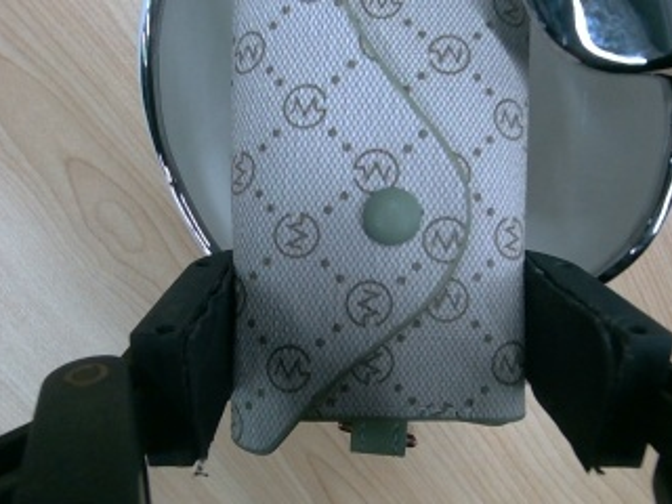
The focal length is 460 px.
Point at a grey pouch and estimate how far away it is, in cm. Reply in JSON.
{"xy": [379, 211], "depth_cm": 8.3}
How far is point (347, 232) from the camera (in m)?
0.084
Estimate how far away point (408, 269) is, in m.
0.084
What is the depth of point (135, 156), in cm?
18.3
